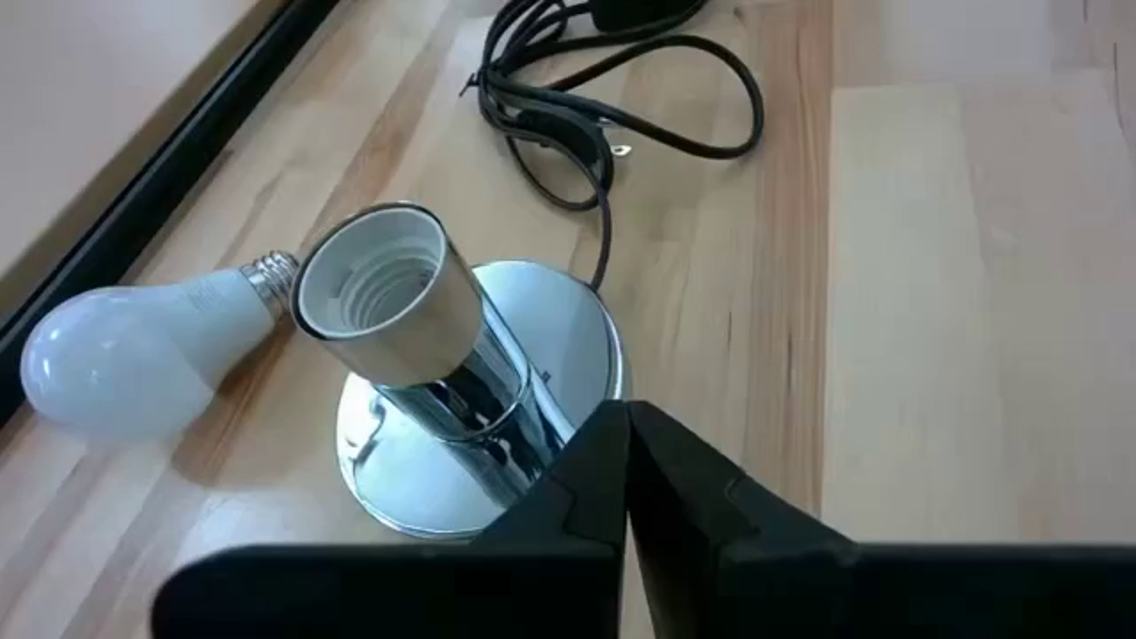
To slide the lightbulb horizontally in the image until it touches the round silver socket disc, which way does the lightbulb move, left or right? right
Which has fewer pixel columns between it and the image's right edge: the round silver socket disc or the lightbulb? the round silver socket disc
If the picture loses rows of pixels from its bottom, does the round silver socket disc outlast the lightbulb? no
